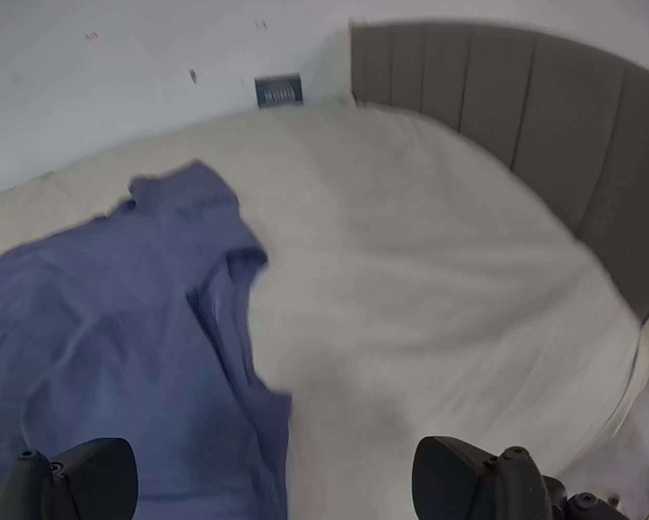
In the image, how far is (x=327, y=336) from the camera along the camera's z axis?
0.252m

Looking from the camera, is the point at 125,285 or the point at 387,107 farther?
the point at 387,107

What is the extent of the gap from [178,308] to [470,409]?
0.284 meters

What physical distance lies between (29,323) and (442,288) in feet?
1.611

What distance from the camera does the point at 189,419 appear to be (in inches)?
7.39

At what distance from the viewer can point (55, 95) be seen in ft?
2.244

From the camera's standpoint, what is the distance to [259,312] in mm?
270

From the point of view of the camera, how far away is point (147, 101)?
34.39 inches

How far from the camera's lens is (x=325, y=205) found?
40.5cm

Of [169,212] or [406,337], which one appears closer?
[406,337]

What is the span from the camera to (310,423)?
0.641ft

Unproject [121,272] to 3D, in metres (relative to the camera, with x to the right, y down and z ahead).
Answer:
(-0.245, 0.009, 0.300)

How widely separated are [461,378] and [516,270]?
167 mm

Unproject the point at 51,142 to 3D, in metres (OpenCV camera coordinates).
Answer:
(-1.038, -0.529, 0.770)

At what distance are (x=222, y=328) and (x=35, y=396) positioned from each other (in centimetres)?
21.6

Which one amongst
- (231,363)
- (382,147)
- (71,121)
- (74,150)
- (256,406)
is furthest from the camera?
(74,150)

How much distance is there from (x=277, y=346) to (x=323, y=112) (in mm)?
800

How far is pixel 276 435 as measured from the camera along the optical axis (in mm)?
186

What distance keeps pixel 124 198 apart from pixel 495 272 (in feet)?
1.922

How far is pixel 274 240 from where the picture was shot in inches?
13.69

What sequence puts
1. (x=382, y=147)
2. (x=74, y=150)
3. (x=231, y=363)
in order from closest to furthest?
(x=231, y=363) < (x=382, y=147) < (x=74, y=150)

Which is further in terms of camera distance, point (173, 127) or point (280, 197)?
point (173, 127)

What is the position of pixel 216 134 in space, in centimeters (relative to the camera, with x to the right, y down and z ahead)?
(-27.8, -34.7, 72.1)
